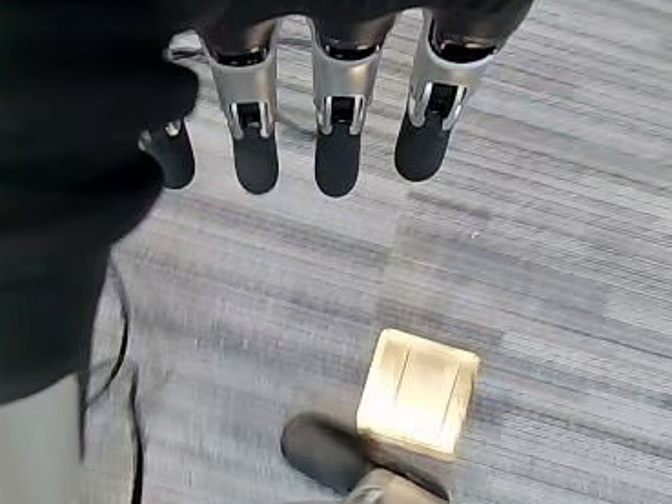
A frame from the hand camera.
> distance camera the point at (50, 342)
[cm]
Depth: 6.6 cm.
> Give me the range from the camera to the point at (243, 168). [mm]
I'd estimate 176 mm.
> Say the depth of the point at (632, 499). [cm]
About 71.3 cm.
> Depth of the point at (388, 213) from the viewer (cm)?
Approximately 72.6 cm.
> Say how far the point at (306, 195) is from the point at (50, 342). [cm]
It's about 64.8 cm.
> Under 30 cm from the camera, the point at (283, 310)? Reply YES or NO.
NO
